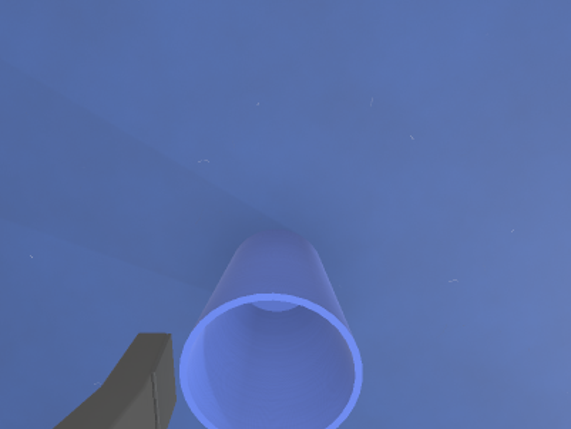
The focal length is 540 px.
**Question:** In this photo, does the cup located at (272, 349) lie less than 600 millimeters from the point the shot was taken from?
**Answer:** yes

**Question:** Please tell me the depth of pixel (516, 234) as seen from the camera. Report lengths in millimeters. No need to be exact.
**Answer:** roughly 297 millimeters

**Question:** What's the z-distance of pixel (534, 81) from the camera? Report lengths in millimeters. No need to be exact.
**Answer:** roughly 268 millimeters

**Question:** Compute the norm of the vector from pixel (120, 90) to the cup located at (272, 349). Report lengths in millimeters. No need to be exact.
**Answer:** roughly 152 millimeters

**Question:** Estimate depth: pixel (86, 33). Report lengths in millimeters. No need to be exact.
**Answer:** roughly 261 millimeters

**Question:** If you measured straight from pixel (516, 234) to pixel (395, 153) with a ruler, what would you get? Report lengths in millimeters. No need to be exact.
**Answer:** roughly 82 millimeters

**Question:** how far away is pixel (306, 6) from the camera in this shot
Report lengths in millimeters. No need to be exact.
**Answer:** roughly 256 millimeters

